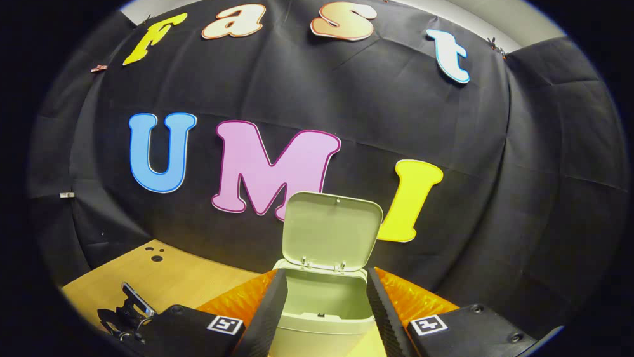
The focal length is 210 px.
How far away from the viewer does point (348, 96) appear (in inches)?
19.90

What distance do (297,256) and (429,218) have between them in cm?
43.9

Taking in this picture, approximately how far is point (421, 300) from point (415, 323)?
0.104 feet

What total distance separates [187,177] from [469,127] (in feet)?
3.04

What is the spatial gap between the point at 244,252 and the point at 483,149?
0.94 metres

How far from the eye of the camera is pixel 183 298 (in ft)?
1.41

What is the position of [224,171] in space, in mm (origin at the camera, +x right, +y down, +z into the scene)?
(-270, -24, 550)

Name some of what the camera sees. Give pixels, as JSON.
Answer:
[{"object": "open bin", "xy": [321, 315]}]

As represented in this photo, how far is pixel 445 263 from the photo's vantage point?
1.993ft

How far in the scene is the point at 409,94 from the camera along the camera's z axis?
1.628ft

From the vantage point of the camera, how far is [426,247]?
0.61 m

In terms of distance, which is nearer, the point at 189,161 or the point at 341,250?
the point at 341,250

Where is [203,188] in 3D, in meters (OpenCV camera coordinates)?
(-0.359, 0.032, 0.569)

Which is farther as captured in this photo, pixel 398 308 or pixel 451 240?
pixel 451 240

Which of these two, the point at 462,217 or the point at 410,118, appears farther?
the point at 462,217

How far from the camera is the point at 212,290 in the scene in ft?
1.72

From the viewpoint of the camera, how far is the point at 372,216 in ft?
1.26

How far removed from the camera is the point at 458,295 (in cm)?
49.9
